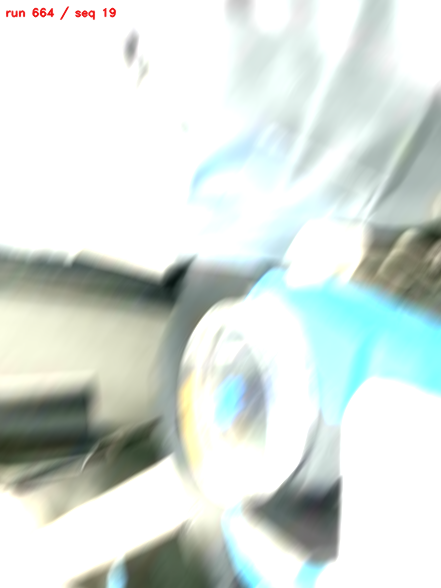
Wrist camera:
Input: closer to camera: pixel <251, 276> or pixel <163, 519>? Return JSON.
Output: {"estimate": "pixel <251, 276>"}
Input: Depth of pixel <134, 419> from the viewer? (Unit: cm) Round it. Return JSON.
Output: {"estimate_cm": 89}
